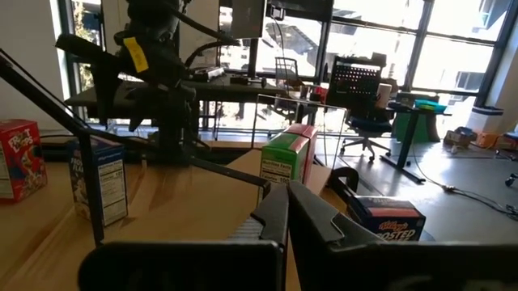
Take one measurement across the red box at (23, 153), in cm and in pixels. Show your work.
Real size ≈ 13.1 cm
Opposite edges: (23, 120), (23, 198)
Size in pixels = 198 − 120 = 78 px
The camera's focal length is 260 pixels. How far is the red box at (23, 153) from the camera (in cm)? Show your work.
Distance from the camera = focal length × real size ÷ size in pixels = 260 × 13.1 ÷ 78 = 43.7 cm
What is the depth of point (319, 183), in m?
0.51
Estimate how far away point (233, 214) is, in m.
0.38
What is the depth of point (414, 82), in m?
4.01
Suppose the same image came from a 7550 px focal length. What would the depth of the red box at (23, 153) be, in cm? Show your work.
Distance from the camera = focal length × real size ÷ size in pixels = 7550 × 13.1 ÷ 78 = 1268.0 cm
